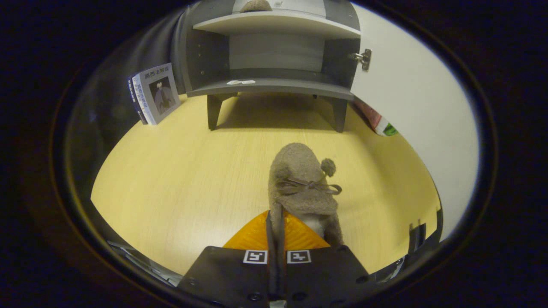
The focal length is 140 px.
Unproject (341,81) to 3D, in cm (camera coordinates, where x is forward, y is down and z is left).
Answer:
(27.9, -23.1, -16.5)

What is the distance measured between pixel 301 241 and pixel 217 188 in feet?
0.555

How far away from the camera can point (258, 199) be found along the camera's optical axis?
0.204 meters

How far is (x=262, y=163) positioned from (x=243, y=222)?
4.67 inches

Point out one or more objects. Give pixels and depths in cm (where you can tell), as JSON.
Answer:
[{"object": "shoe cabinet", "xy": [206, 55]}, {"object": "white sticker", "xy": [237, 81], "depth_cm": 22.6}, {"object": "book", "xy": [156, 92]}, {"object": "open door", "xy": [406, 85]}]

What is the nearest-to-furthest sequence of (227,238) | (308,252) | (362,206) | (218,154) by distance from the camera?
(308,252) → (227,238) → (362,206) → (218,154)

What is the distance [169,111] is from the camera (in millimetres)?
366

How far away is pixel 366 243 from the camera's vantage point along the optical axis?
156mm

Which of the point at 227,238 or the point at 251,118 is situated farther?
the point at 251,118

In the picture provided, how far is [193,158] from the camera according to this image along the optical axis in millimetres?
245

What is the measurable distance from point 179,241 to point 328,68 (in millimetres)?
621

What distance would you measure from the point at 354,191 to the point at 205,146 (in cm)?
30.8

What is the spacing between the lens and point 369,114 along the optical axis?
1.189 feet

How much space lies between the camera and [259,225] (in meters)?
0.115

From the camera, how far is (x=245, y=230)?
0.342ft

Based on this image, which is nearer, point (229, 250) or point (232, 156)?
point (229, 250)

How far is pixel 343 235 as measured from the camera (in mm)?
170

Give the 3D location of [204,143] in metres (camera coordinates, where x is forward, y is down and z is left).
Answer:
(0.271, -0.038, 0.158)
